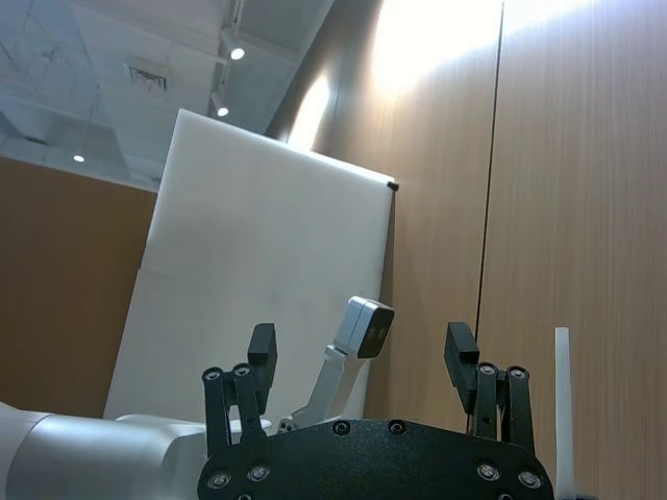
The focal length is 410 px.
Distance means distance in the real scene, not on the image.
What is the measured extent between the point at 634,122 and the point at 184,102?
11.667 feet

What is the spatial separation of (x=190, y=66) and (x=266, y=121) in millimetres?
904

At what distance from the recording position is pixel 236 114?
364.2 cm

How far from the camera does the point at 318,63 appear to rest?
7.144 feet

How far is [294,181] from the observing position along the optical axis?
878 millimetres

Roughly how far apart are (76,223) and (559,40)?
0.865 m

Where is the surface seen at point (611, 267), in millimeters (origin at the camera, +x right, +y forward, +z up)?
(308, 454, -19)

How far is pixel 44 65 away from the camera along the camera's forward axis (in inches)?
119.67

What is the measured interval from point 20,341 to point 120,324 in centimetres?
16.2

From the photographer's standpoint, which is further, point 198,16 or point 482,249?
point 198,16

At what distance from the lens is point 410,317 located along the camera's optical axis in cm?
83.4

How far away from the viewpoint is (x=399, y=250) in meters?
0.931

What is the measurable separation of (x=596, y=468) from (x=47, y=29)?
3623 millimetres

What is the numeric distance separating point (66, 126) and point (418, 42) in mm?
3831

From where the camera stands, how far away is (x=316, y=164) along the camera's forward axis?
89.9 centimetres

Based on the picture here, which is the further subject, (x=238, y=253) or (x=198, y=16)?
(x=198, y=16)

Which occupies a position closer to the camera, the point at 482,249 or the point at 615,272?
the point at 615,272

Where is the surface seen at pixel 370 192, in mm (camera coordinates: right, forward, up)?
(81, 948, 134)

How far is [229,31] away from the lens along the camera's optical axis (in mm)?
2681

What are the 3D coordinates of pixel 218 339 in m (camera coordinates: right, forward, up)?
(-0.229, 0.801, -0.175)

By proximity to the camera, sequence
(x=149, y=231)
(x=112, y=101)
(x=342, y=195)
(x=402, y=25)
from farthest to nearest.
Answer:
(x=112, y=101) → (x=402, y=25) → (x=342, y=195) → (x=149, y=231)

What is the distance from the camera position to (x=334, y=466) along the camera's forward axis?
11.3 cm

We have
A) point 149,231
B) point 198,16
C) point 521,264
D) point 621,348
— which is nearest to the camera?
point 621,348
